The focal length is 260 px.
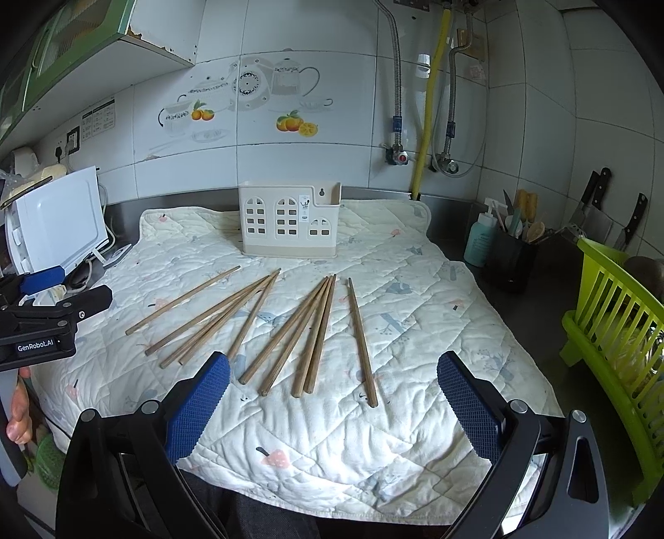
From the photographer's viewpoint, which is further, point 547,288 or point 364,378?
point 547,288

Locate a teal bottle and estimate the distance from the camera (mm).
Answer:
[482,241], 499 mm

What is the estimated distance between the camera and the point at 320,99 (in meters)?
0.49

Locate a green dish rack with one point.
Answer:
(614, 332)

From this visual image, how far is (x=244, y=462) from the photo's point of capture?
0.18 metres

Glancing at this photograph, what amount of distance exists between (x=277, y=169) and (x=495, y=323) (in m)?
0.57

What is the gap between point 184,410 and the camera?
65 mm

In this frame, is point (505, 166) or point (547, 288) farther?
point (505, 166)

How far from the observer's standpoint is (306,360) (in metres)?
0.27

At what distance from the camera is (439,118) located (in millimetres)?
496

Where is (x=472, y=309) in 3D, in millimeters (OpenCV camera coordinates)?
(232, 44, 370)

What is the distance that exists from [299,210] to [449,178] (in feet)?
1.42

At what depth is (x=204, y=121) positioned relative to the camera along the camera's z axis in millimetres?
488

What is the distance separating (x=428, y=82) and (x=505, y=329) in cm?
53.8

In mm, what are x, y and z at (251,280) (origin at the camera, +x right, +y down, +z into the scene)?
(-133, -3, 415)

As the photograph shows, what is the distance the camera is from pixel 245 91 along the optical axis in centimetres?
46.3

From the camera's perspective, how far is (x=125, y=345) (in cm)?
25.4

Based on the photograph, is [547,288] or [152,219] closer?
[547,288]

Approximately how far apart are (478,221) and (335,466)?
1.829ft
